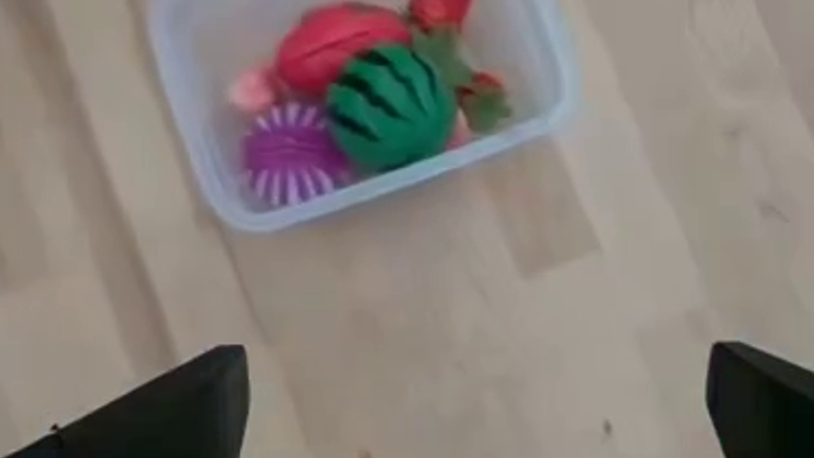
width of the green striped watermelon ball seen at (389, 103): 5.8 cm
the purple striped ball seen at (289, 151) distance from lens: 34.7 cm
